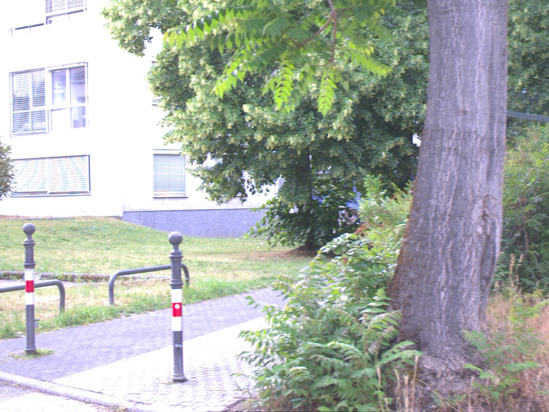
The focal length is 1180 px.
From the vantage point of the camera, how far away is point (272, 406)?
699 cm

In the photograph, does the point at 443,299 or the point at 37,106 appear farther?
the point at 37,106

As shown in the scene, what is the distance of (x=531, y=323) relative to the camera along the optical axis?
22.9 ft

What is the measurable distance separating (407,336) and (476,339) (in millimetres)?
405

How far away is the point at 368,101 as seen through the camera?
2202cm

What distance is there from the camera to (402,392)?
6612mm

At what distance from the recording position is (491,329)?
7054mm

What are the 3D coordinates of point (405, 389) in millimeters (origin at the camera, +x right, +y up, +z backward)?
(746, -1035, -6680)

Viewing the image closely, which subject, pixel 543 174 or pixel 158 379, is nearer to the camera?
pixel 158 379

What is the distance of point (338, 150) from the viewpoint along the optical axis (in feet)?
72.8

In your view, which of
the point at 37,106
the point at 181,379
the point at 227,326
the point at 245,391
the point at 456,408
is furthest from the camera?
the point at 37,106

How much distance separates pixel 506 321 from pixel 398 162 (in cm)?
1493

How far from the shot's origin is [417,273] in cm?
687

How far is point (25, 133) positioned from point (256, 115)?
20.9 metres

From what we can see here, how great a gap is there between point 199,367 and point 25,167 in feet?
111

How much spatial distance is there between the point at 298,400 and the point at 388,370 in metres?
0.59

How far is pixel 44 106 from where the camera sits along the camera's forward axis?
4158 centimetres

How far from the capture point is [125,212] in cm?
3863

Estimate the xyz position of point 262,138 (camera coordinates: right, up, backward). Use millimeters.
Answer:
(-241, 1309, -23038)

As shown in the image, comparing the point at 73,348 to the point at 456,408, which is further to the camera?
the point at 73,348

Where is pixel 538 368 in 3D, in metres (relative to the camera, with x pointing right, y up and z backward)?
(1.51, -0.93, -6.73)

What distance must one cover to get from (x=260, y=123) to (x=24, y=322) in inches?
423

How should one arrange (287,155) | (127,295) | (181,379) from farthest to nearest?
1. (287,155)
2. (127,295)
3. (181,379)
